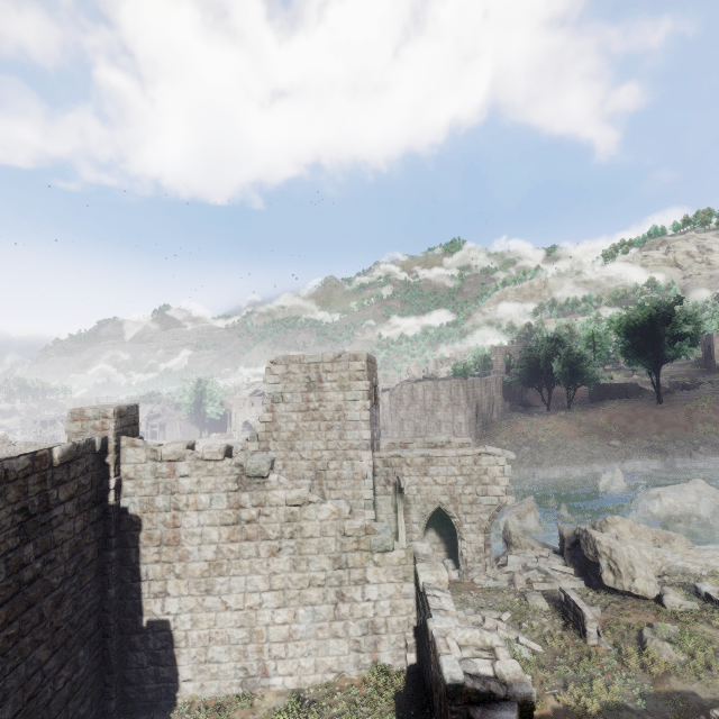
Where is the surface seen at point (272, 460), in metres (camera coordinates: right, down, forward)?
(-2.65, 3.06, 10.94)

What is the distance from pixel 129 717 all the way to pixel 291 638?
4.80 meters

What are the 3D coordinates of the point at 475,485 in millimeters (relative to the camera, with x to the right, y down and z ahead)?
(5076, 5518, 15695)

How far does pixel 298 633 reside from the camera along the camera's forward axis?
10.3m

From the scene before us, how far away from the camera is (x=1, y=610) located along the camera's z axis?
7168 mm

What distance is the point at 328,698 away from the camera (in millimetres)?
9688

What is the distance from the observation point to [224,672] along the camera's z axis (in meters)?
10.2

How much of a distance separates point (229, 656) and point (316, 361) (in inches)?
398

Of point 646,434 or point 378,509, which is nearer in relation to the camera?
point 378,509

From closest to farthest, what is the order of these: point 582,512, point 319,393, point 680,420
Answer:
point 319,393 < point 582,512 < point 680,420

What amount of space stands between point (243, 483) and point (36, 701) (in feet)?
19.4

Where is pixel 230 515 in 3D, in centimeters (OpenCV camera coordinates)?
(-375, 453, 1047)

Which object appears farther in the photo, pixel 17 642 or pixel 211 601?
pixel 211 601

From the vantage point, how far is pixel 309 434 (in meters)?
15.5

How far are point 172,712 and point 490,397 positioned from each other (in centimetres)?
4536

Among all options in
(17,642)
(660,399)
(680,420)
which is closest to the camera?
(17,642)

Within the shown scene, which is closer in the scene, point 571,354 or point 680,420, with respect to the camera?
point 680,420

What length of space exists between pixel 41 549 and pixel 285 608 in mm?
6244

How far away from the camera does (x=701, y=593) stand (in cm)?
1180

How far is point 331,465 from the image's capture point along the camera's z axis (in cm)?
1535

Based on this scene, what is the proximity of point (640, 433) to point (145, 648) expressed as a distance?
45805mm

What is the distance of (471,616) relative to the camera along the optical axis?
11.9 metres

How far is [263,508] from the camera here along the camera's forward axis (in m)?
10.5
